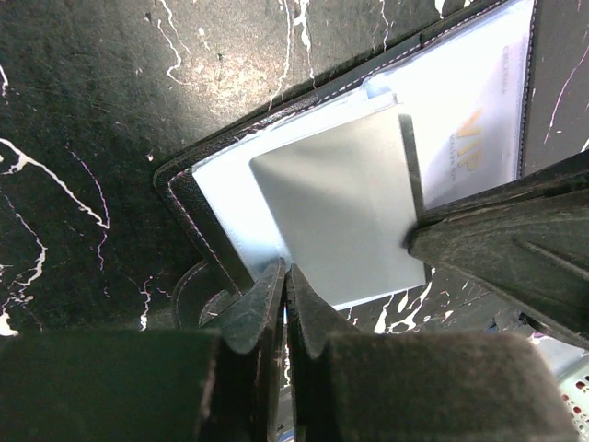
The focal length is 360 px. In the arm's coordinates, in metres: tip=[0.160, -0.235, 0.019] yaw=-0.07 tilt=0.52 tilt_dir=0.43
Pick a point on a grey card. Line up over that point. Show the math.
Grey card: pixel (340, 211)
Where the gripper would land: (276, 259)
Offset right in the picture ≈ 0.022 m
Offset up in the picture ≈ 0.026 m
Picture right, in the arm's axes = (cos(yaw), sin(yaw)) = (cos(-0.07), sin(-0.07)) = (0.998, -0.070)
Picture up, in the arm's axes = (-sin(yaw), cos(yaw)) = (0.070, 0.998)
Move = offset right · picture right + offset up · picture up = 0.022 · (0.998, -0.070) + 0.026 · (0.070, 0.998) = (0.024, 0.024) m
New position = tip + move = (0.160, -0.235) + (0.024, 0.024) = (0.184, -0.211) m
Distance to move = √(0.024² + 0.024²) = 0.034 m
Lined up before moving (within 0.02 m)? 0.034 ≥ 0.02, so no
